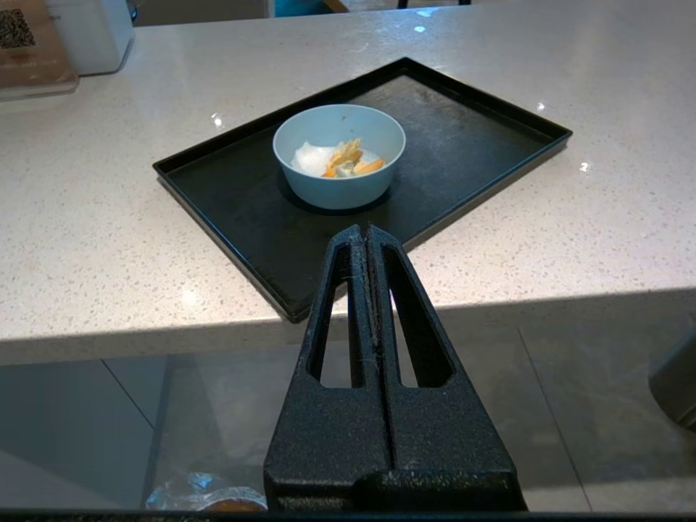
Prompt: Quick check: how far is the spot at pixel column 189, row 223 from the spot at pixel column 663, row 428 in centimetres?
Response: 125.9cm.

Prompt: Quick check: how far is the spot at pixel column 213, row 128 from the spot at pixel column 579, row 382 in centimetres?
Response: 113.9cm.

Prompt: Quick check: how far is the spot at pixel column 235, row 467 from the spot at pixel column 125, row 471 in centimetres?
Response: 30.0cm.

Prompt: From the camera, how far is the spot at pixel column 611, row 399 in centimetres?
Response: 122.7cm.

